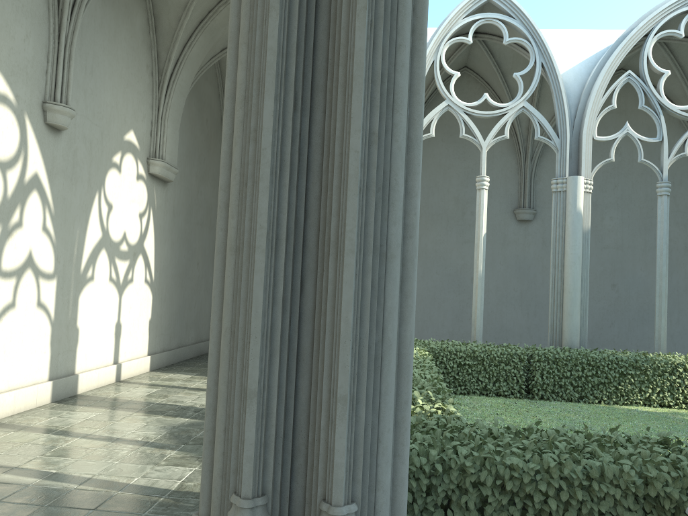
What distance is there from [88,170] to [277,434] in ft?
24.9

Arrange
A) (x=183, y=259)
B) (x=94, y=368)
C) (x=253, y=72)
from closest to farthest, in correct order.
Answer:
(x=253, y=72) → (x=94, y=368) → (x=183, y=259)

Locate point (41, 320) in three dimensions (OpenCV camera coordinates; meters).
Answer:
(-4.10, 0.85, 8.08)

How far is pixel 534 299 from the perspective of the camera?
1525 cm

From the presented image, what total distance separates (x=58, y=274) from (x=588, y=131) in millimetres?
9436

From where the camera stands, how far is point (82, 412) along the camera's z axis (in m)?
7.80

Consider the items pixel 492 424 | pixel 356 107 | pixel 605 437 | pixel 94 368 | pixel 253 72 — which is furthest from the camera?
pixel 94 368

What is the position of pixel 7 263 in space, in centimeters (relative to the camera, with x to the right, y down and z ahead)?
(-414, 6, 733)

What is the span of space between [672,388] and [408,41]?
9.26m

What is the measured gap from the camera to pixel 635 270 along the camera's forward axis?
593 inches

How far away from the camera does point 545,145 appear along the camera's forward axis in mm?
15446

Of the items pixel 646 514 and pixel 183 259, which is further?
pixel 183 259

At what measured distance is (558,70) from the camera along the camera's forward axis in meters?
11.5

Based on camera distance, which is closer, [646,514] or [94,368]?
[646,514]

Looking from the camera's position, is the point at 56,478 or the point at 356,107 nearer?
the point at 356,107

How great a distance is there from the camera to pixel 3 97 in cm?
710

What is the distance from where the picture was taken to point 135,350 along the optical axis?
11068 mm

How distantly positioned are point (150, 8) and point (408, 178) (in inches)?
386

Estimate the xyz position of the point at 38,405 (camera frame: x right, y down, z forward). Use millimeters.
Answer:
(-4096, 1978, 7991)

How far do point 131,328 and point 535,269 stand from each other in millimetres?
9886

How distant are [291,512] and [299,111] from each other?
1.94 meters

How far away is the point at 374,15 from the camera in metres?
2.84

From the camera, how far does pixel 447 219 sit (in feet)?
51.0
